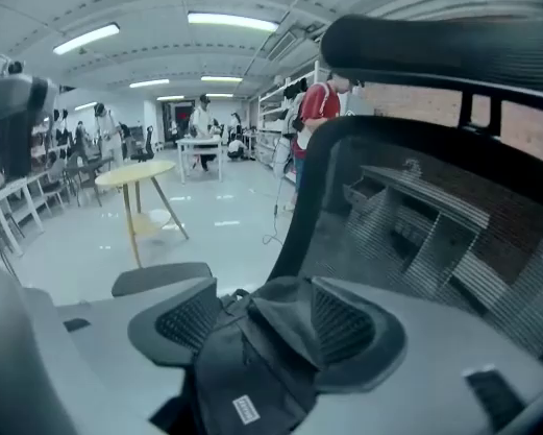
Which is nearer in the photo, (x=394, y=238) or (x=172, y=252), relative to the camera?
(x=394, y=238)

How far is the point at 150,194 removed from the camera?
213.5 cm

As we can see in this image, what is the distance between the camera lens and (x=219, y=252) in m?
1.279

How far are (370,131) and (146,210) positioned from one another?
2372 mm

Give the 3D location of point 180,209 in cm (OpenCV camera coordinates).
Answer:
(-115.9, -9.1, 182.3)

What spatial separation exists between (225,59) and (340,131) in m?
4.670

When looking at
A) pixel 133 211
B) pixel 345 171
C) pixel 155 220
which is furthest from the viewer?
pixel 133 211

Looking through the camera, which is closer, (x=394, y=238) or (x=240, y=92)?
(x=394, y=238)

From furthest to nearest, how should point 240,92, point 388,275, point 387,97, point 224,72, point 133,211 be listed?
point 240,92 → point 224,72 → point 133,211 → point 387,97 → point 388,275

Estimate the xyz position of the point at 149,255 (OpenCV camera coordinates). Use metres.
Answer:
(-1.042, 0.348, 1.130)

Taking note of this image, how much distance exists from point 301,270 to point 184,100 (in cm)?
663.1

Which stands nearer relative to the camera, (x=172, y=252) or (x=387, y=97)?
(x=172, y=252)

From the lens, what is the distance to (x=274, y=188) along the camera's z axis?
104.41 inches

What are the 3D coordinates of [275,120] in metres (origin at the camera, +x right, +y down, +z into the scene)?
(0.123, -2.264, 3.275)

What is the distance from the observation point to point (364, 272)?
0.705 ft

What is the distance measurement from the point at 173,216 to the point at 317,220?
1.266 meters

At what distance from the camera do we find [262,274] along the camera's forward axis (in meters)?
1.141

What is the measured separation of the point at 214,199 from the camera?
6.903 feet

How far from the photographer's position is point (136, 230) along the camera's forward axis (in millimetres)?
966

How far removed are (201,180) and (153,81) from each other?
3561 mm

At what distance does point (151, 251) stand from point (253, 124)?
4.653 m

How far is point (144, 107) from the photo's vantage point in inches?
150.64

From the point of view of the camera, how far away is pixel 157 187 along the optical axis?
3.249 ft
